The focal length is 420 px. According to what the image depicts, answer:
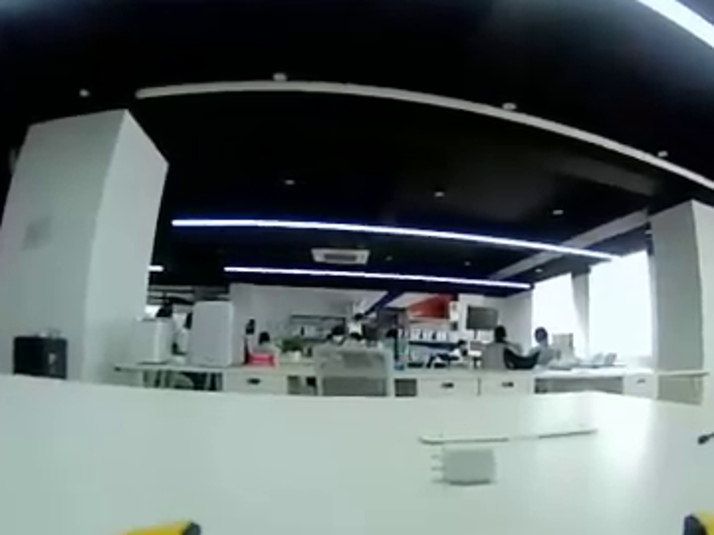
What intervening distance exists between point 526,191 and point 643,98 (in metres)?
1.90

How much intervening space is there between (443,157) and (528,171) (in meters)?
0.90

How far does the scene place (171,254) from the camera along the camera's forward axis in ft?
19.54

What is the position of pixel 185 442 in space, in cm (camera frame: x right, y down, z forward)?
(-24.8, 22.7, 50.7)

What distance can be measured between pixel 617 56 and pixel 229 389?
333.8cm

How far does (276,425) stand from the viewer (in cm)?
67.0

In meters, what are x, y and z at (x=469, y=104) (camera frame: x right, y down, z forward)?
(0.766, -1.230, 2.841)

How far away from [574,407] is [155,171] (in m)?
3.81

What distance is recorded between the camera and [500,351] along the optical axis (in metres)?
3.56

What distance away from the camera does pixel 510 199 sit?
448.9 centimetres

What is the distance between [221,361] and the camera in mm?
2483

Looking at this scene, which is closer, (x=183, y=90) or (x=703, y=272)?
(x=183, y=90)

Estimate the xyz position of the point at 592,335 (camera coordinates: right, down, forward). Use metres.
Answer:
(3.412, 0.933, 5.343)

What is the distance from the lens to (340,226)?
5328 millimetres

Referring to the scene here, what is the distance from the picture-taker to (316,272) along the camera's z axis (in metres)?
5.71

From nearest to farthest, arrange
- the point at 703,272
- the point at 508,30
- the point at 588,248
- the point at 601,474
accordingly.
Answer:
1. the point at 601,474
2. the point at 508,30
3. the point at 703,272
4. the point at 588,248

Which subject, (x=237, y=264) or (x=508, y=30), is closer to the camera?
(x=508, y=30)

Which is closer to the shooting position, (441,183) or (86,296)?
(86,296)

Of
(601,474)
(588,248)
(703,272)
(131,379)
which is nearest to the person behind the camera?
(601,474)

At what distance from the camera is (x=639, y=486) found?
0.928 ft

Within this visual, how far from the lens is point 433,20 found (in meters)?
2.29

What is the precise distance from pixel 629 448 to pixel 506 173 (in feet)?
12.94

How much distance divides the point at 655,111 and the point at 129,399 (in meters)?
3.73
